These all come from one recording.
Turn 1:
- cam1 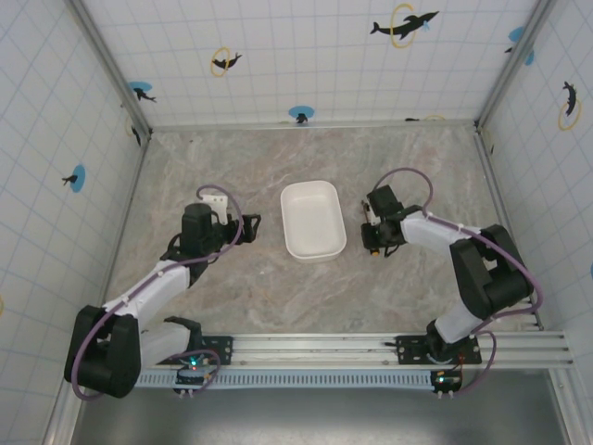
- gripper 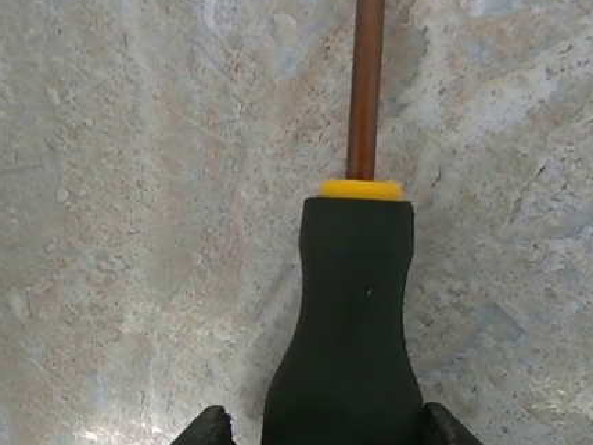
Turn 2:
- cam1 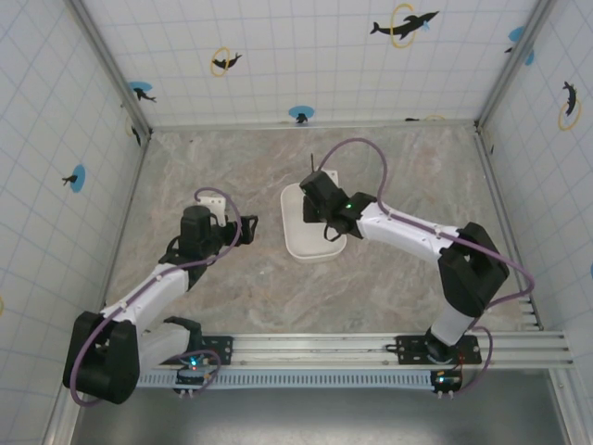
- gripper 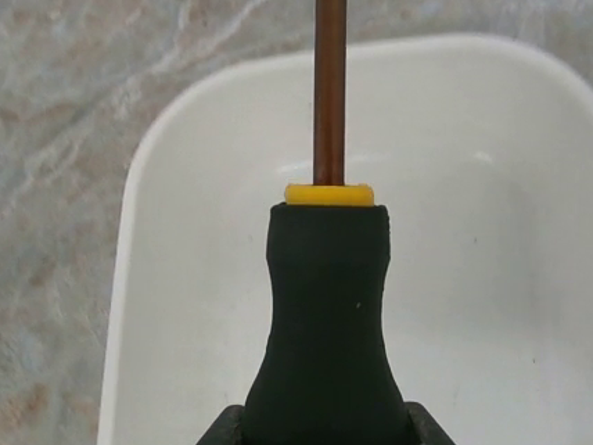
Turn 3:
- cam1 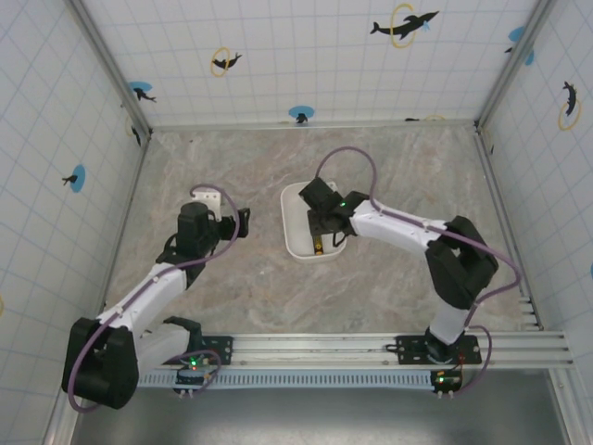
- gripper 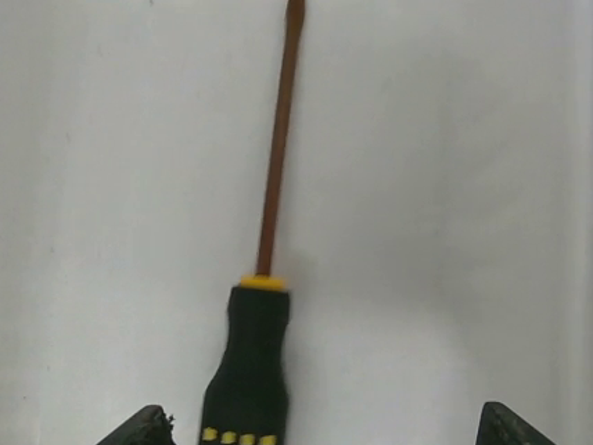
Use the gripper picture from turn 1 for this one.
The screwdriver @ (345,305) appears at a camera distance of 3.4 in.
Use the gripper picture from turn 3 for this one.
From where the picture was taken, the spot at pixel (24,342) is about 7.2 in away.
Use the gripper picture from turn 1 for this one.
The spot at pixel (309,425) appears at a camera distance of 3.3 in.
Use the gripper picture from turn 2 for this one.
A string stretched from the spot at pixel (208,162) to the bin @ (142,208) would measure 1.5 in.
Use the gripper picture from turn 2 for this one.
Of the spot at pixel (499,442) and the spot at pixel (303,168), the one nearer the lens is the spot at pixel (499,442).
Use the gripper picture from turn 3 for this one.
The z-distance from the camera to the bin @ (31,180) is 7.4 in.
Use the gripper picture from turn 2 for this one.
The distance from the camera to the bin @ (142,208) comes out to 7.7 in.
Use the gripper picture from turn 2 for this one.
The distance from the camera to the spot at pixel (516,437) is 7.7 in.
